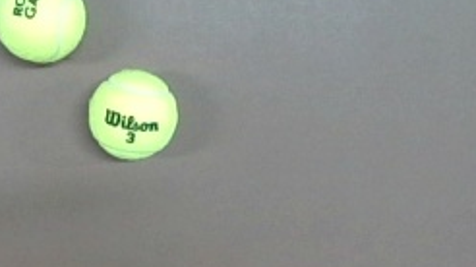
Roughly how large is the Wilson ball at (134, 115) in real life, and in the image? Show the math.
Physical span ≈ 6.8 cm
Opposite edges: (88, 115), (178, 115)
Span in the image = 178 - 88 = 90 px
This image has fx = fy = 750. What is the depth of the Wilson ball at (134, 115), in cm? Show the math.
Distance from the camera = focal length × physical span / span in the image = 750 × 6.8 / 90 = 56.7 cm
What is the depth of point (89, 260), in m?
0.634
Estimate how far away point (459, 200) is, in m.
0.623
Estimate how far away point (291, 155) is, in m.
0.615
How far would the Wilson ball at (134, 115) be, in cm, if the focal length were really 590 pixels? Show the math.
Distance from the camera = focal length × physical span / span in the image = 590 × 6.8 / 90 = 44.6 cm
